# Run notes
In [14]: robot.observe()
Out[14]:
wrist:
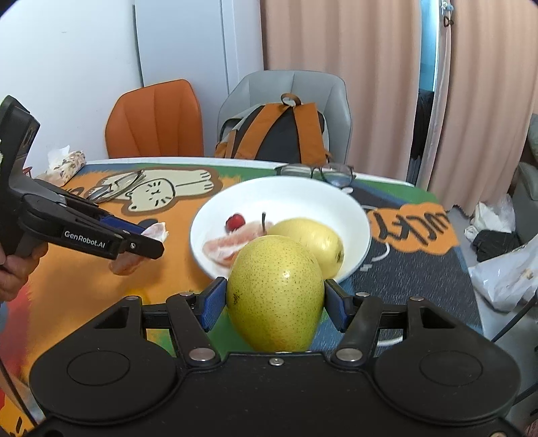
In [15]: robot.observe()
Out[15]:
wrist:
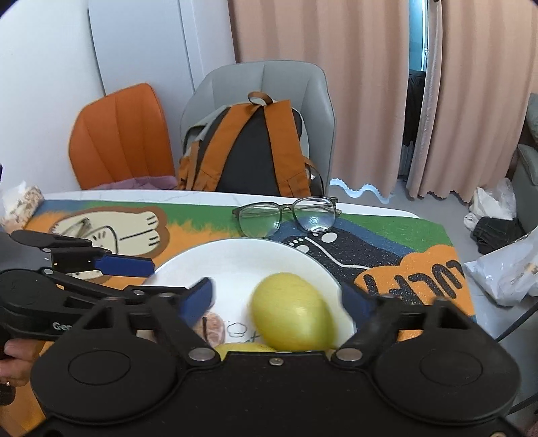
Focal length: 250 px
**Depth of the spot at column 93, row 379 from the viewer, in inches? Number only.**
1.4

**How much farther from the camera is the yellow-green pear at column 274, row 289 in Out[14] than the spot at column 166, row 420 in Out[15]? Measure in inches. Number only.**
3.2

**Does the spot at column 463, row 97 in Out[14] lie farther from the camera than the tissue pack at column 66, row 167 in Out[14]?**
Yes.

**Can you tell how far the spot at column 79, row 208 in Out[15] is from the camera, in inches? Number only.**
16.4

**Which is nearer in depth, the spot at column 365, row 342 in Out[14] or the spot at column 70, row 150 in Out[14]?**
spot at column 365, row 342 in Out[14]

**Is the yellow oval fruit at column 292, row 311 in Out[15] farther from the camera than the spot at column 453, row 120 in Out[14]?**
No.

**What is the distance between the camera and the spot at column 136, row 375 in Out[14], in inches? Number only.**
1.7

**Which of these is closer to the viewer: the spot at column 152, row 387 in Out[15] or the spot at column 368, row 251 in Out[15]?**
spot at column 152, row 387 in Out[15]

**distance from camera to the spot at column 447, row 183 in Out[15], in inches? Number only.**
53.5

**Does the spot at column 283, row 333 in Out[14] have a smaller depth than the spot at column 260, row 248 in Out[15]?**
Yes.

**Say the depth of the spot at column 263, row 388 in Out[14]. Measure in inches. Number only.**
1.8

